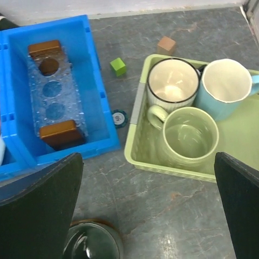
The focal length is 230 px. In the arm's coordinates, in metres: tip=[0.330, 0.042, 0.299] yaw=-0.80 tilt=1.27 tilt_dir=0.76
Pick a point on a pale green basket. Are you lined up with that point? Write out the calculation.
Pale green basket: at (252, 143)
Going straight down, the gripper lands at: (146, 199)
Gap right in the picture: about 0.207 m
Gap up in the picture: about 0.106 m
Picture right, in the arm's axes = (cos(yaw), sin(yaw)) = (cos(-0.80), sin(-0.80)) = (0.697, -0.717)
Picture up, in the arm's axes = (-sin(yaw), cos(yaw)) = (0.717, 0.697)
Move = gap right * picture right + gap up * picture up = 0.207 * (0.697, -0.717) + 0.106 * (0.717, 0.697) = (0.220, -0.075) m
Goal = tip + move = (0.330, 0.042) + (0.220, -0.075) = (0.550, -0.033) m
Distance to move = sqrt(0.220^2 + (-0.075)^2) = 0.232 m
Lined up (within 0.02 m)? 0.232 >= 0.02, so no
